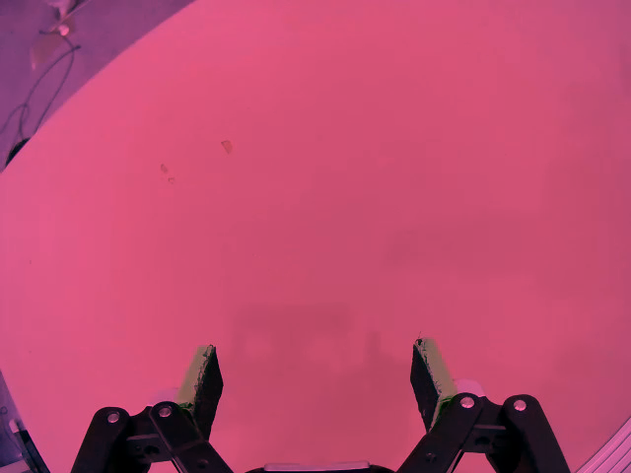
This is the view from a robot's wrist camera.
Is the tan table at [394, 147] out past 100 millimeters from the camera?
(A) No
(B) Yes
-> (B) Yes
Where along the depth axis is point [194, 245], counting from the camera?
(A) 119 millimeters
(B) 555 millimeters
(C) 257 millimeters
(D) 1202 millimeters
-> (C) 257 millimeters
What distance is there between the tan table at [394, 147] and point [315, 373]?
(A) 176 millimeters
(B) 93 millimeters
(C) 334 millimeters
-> (A) 176 millimeters
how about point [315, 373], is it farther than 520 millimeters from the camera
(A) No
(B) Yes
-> (A) No
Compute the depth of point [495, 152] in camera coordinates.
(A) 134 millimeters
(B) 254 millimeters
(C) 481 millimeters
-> (B) 254 millimeters
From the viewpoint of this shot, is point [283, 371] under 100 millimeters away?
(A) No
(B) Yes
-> (A) No
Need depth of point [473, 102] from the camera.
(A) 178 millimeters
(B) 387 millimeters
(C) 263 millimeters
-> (C) 263 millimeters
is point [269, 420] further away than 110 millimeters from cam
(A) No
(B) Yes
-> (B) Yes
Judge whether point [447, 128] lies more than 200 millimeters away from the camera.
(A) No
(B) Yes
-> (B) Yes
